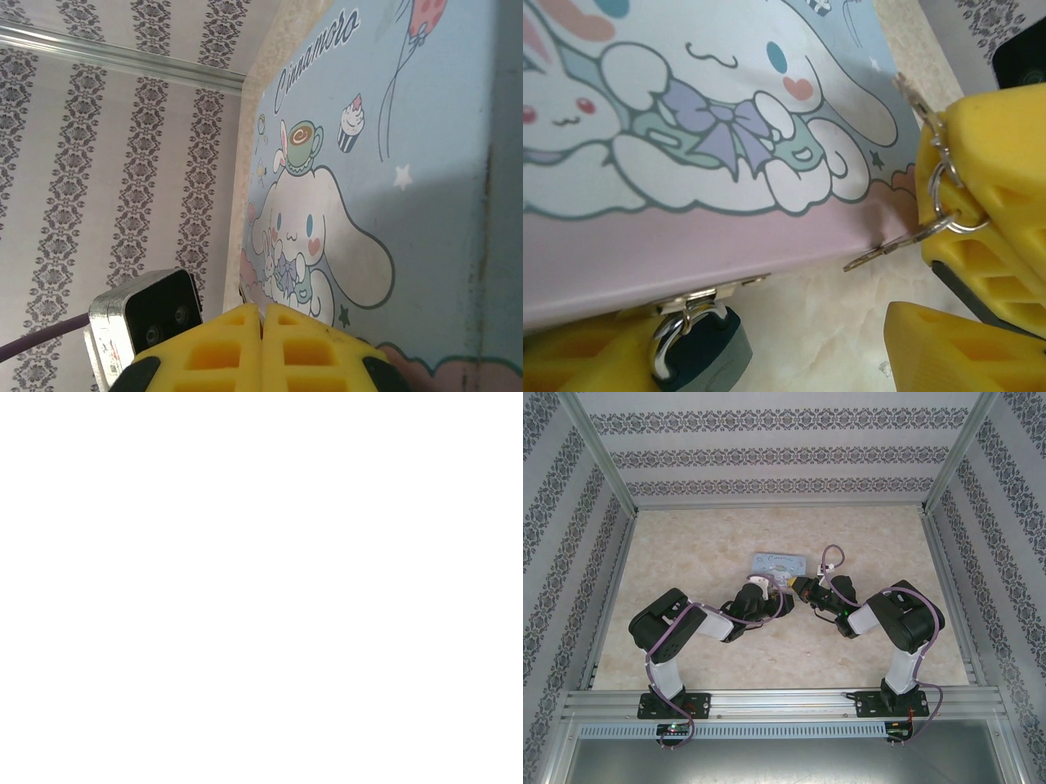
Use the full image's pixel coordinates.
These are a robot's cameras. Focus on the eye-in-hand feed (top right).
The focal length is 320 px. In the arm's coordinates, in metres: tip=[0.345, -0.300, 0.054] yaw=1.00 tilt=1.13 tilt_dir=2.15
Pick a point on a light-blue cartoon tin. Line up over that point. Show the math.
Light-blue cartoon tin: at (687, 245)
Where the gripper would land: (750, 322)
Gap right in the image ≈ -0.046 m
Gap up in the image ≈ 0.000 m
Image right, in the arm's axes = (cos(yaw), sin(yaw)) = (cos(1.00), sin(1.00)) = (0.540, 0.841)
Image up, in the arm's axes = (-sin(yaw), cos(yaw)) = (-0.841, 0.540)
Move = gap right × image right + gap up × image up = -0.046 × (0.540, 0.841) + 0.000 × (-0.841, 0.540) = (-0.025, -0.039) m
New position = tip + move = (0.345, -0.300) + (-0.025, -0.039) = (0.320, -0.339) m
Length of the move = √((-0.025)² + (-0.039)²) = 0.046 m
Already lined up (within 0.02 m)? 0.046 ≥ 0.02, so no
